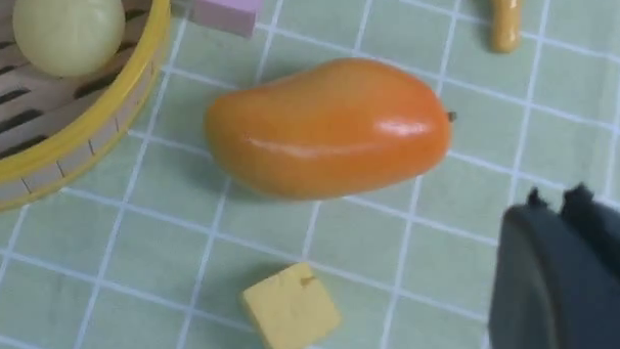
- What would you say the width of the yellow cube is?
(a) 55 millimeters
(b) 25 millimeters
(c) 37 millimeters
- (c) 37 millimeters
